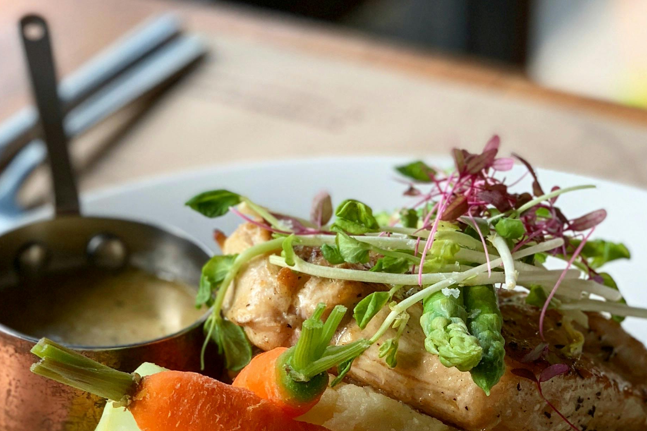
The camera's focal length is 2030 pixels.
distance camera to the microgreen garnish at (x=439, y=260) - 0.49 meters.
